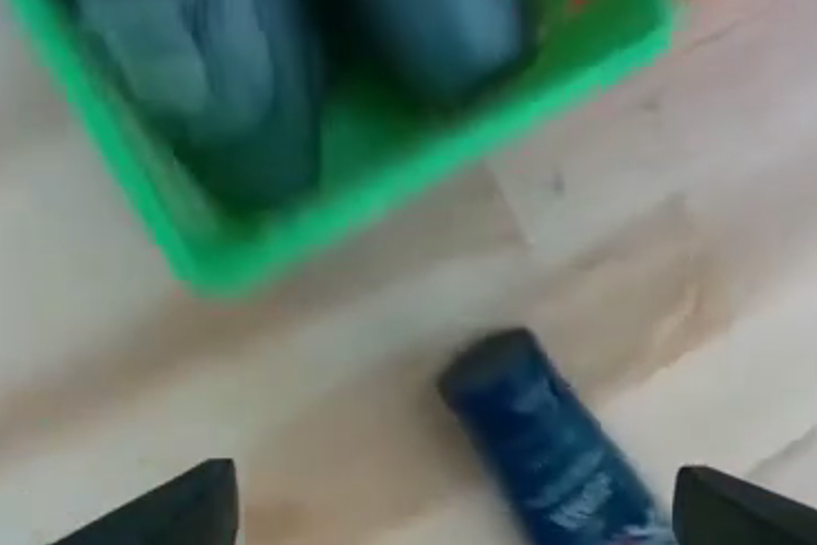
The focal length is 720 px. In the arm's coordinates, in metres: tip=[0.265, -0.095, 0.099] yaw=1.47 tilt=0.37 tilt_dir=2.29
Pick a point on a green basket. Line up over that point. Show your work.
Green basket: pixel (399, 130)
Spot straight below the gripper: (345, 408)
Error right in the picture ≈ 0.013 m
Error up in the picture ≈ 0.074 m
Picture right, in the arm's axes = (cos(yaw), sin(yaw)) = (cos(1.47), sin(1.47)) = (0.101, 0.995)
Picture up, in the arm's axes = (-sin(yaw), cos(yaw)) = (-0.995, 0.101)
Move = error right · picture right + error up · picture up = 0.013 · (0.101, 0.995) + 0.074 · (-0.995, 0.101) = (-0.072, 0.020) m
Goal = tip + move = (0.265, -0.095) + (-0.072, 0.020) = (0.193, -0.075) m
Length of the move = √((-0.072)² + 0.020²) = 0.075 m
Lined up to begin with (within 0.02 m)? 0.075 ≥ 0.02, so no
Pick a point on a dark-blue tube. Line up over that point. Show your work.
Dark-blue tube: pixel (593, 519)
Spot straight below the gripper: (345, 408)
Error right in the picture ≈ 0.064 m
Error up in the picture ≈ -0.031 m
Picture right, in the arm's axes = (cos(yaw), sin(yaw)) = (cos(1.47), sin(1.47)) = (0.101, 0.995)
Picture up, in the arm's axes = (-sin(yaw), cos(yaw)) = (-0.995, 0.101)
Move = error right · picture right + error up · picture up = 0.064 · (0.101, 0.995) + (-0.031) · (-0.995, 0.101) = (0.037, 0.061) m
Goal = tip + move = (0.265, -0.095) + (0.037, 0.061) = (0.302, -0.034) m
Length of the move = √(0.037² + 0.061²) = 0.071 m
Lined up to begin with (within 0.02 m)? 0.071 ≥ 0.02, so no
